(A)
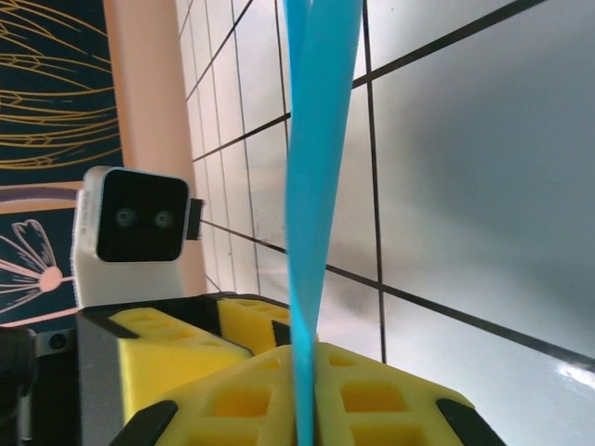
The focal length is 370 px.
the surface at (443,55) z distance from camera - 13 cm
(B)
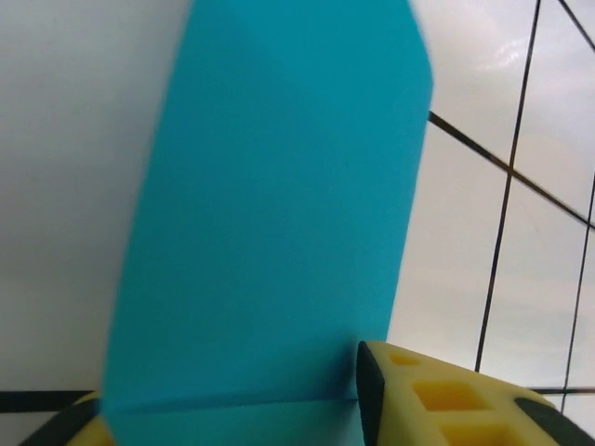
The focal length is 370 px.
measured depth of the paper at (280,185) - 9 cm
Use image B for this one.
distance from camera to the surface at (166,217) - 8 cm
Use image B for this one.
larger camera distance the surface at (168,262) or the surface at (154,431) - the surface at (168,262)
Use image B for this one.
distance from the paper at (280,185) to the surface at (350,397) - 7 cm
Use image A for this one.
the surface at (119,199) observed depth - 16 cm
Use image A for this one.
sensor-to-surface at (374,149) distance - 17 cm
